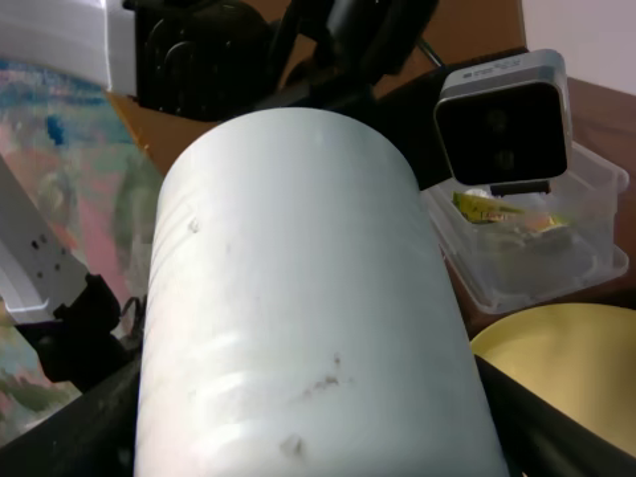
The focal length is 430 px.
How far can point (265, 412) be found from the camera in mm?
61

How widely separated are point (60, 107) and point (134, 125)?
18.9 centimetres

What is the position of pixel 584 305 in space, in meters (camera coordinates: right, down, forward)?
(0.229, 0.057, 0.378)

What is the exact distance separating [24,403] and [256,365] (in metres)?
1.835

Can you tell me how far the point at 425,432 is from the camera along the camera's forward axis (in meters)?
0.063

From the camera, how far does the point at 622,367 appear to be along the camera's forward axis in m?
0.334

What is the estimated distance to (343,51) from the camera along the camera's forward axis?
21.9cm

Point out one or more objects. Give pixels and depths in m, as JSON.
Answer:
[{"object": "cup", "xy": [302, 305], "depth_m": 0.071}]

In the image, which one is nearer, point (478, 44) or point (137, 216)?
point (478, 44)

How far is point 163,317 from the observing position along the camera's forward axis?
8.1 cm

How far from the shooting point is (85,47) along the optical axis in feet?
0.742

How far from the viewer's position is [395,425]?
0.062 m

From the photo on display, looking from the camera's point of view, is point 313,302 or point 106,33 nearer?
point 313,302

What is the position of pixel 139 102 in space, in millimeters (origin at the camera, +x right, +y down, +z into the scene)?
(-101, -77, 239)

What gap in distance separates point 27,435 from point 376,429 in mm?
50

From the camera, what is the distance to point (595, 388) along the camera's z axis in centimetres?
32.9

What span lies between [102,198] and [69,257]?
750mm

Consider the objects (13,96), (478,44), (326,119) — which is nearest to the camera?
(326,119)
